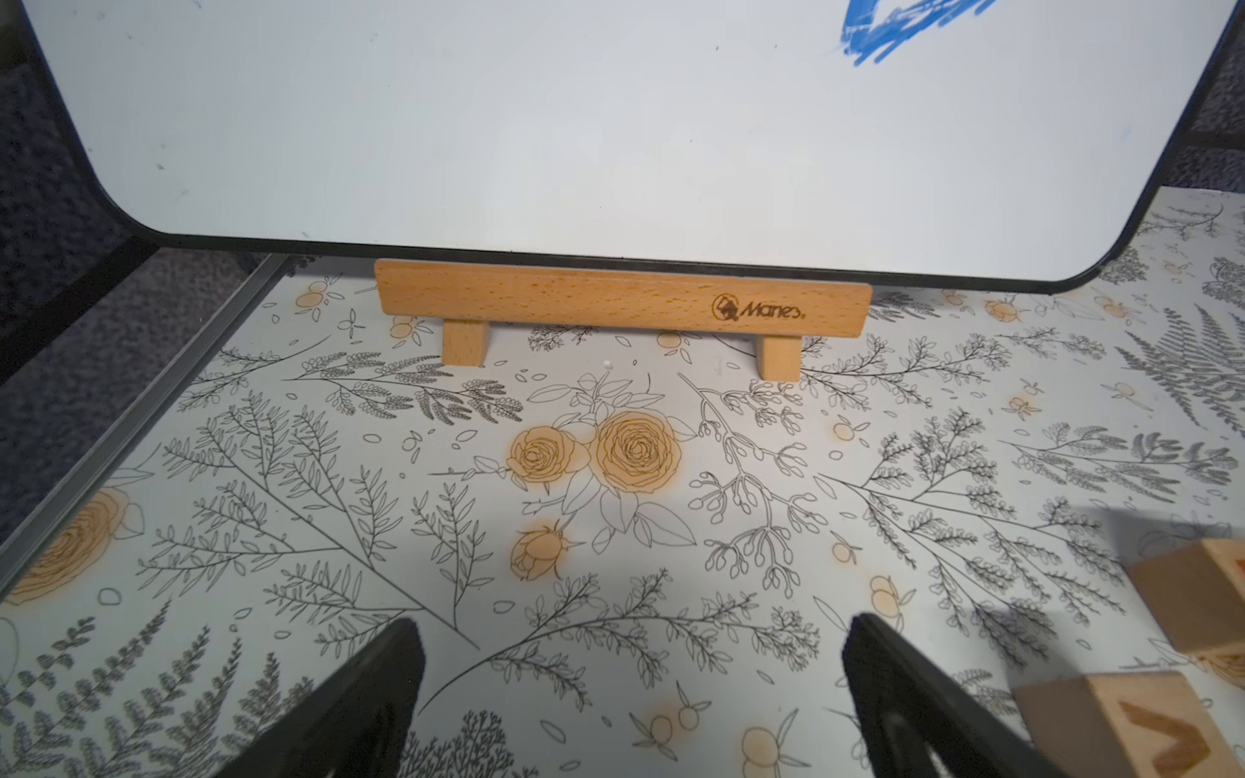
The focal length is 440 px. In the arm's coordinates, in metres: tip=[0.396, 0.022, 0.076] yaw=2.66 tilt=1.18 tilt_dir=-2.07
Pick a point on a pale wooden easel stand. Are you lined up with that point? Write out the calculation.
Pale wooden easel stand: pixel (623, 300)
Going straight down, the gripper lands at: (620, 684)
Error right in the picture ~ 0.000 m
Error up in the picture ~ 0.113 m
Picture right, in the arm's axes = (cos(yaw), sin(yaw)) = (cos(2.66), sin(2.66)) = (-0.886, 0.463)
Picture up, in the arm's axes = (-sin(yaw), cos(yaw)) = (-0.463, -0.886)
Move = error right * picture right + error up * picture up = 0.000 * (-0.886, 0.463) + 0.113 * (-0.463, -0.886) = (-0.052, -0.100) m
Target = tip + move = (0.396, 0.022) + (-0.052, -0.100) = (0.344, -0.078) m
Distance to move = sqrt((-0.052)**2 + (-0.100)**2) = 0.113 m
Lined up (within 0.02 m)? 0.113 >= 0.02, so no
